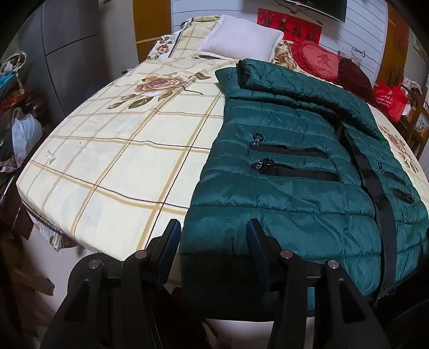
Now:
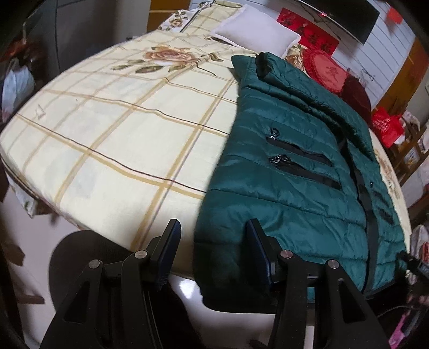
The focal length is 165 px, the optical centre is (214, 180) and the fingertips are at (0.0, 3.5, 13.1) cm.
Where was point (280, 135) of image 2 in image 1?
[265, 139]
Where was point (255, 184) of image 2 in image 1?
[232, 194]
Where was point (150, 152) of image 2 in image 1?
[144, 180]
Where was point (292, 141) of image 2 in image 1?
[278, 142]
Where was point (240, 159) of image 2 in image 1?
[217, 172]
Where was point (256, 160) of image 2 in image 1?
[235, 170]
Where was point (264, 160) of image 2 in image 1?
[244, 168]
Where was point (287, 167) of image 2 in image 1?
[271, 170]
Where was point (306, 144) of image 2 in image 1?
[295, 141]
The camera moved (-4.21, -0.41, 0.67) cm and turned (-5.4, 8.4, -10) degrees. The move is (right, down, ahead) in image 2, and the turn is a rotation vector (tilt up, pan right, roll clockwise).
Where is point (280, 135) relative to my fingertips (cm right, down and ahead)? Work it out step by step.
Same point in image 1: (265, 139)
Lens distortion: too large to triangulate
Depth by eye ≈ 20.4 cm
Right of the camera ≈ 8.9 cm
Down from the camera ≈ -5.9 cm
From the fingertips = (right, down, depth) - fingertips = (8.9, -5.9, 20.4) - (0.0, 3.5, 13.1) = (8.9, -9.4, 7.3) cm
Between the fingers? no
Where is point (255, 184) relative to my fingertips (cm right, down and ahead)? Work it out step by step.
Same point in image 1: (232, 194)
Lens distortion: small
Corrected for the turn = (232, 194) rotated by (5.4, -8.4, 10) degrees = (206, 179)
Disparity in x = 206 - 255 = -49 px
Pixels from centre = 206 - 214 = -8 px
Depth = (focal length × move right - pixels from centre × move ahead) / disparity = (165 × (-4.21) - (-8) × 0.67) / (-49) = (-694.65 - (-5.36)) / (-49) = -689.29 / (-49) = 14.1 cm
Right of the camera = (x - centre x) × depth / focal length = (255 - 214) × 14.1 / 165 = 3.5 cm
Down from the camera = (y - centre y) × depth / focal length = (184 - 180) × 14.1 / 165 = 0.3 cm
From the fingertips = (right, down, depth) - fingertips = (3.5, 0.3, 14.1) - (0.0, 3.5, 13.1) = (3.5, -3.2, 1.0) cm
Between the fingers? no
